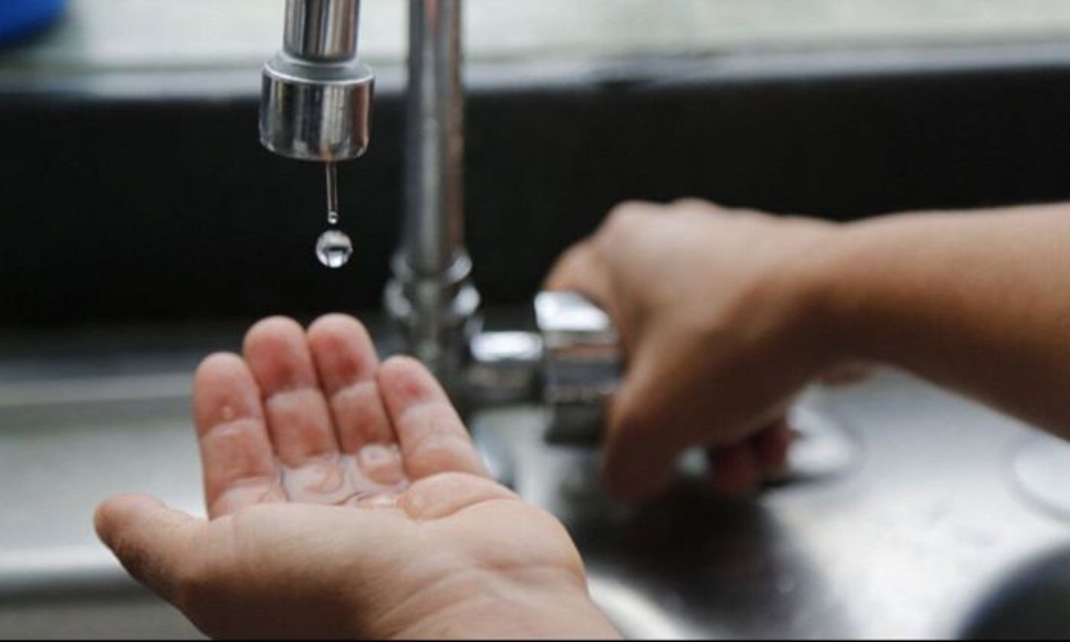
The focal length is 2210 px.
The depth of the faucet lever at (577, 366) is 28.5 in.
